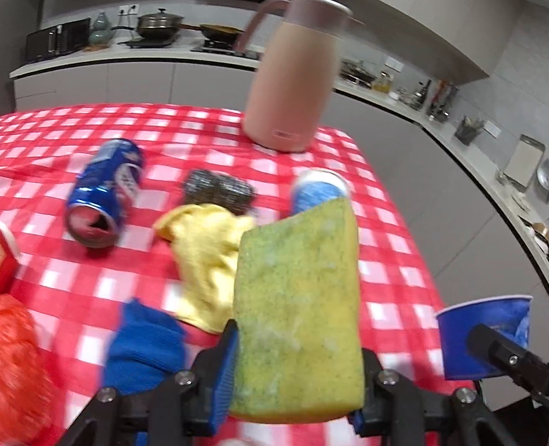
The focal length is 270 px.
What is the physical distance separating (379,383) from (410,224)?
186.8 cm

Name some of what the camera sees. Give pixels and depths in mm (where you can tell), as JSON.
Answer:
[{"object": "yellow-green sponge", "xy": [300, 310], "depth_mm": 95}, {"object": "steel scourer", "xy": [218, 190], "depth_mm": 263}, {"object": "red checked tablecloth", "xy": [56, 126]}, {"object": "pink thermos jug", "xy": [293, 77], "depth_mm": 351}, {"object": "crushed blue can", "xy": [106, 191], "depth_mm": 197}]

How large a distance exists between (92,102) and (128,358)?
6.142 feet

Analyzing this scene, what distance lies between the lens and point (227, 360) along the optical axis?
0.085 meters

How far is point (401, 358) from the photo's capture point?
212 mm

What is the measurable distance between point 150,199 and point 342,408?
0.926 feet

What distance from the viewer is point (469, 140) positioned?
1712mm

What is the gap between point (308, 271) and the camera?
105 mm

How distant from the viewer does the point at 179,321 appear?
7.55 inches

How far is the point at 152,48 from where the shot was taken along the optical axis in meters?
1.334

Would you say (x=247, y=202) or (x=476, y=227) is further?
(x=476, y=227)

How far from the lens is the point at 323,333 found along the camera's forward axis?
0.082 meters

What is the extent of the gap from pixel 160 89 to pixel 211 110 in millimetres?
1214

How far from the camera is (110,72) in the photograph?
4.053ft

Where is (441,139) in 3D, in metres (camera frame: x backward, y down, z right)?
(-1.463, -0.589, 1.078)

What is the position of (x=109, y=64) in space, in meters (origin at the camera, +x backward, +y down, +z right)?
(-1.198, -1.005, -0.999)

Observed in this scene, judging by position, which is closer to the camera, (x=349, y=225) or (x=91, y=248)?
(x=349, y=225)
